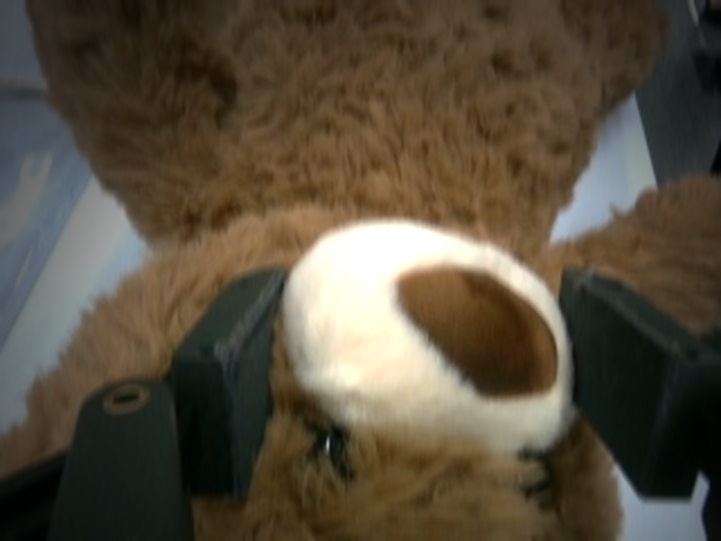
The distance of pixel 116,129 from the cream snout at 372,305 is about 11.1 centimeters.
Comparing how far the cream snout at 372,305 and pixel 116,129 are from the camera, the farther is pixel 116,129.
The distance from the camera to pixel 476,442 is 8.8 centimeters.
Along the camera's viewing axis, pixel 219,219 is 15.8 centimeters out.
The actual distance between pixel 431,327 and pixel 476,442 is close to 2.2 centimeters.
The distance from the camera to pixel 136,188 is 16.0 centimeters.
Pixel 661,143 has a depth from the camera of 113.0 centimeters.
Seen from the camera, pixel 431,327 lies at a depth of 8.9 centimeters.
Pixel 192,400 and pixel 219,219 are 9.7 centimeters apart.
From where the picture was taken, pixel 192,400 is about 7.0 centimeters away.
